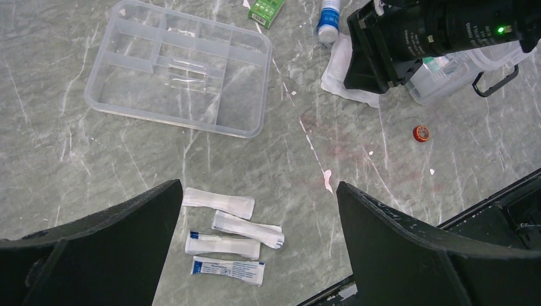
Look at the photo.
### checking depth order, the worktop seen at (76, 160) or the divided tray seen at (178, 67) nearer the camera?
worktop

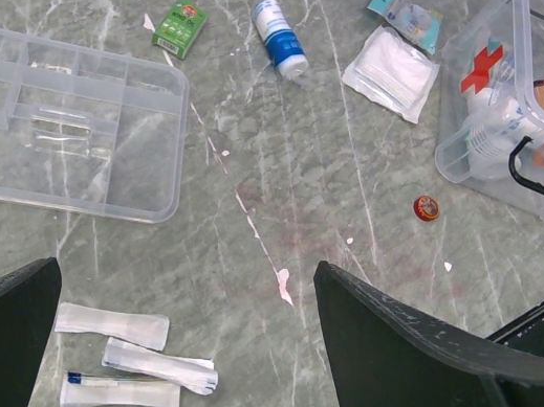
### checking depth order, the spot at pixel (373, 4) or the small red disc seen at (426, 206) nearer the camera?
small red disc seen at (426, 206)

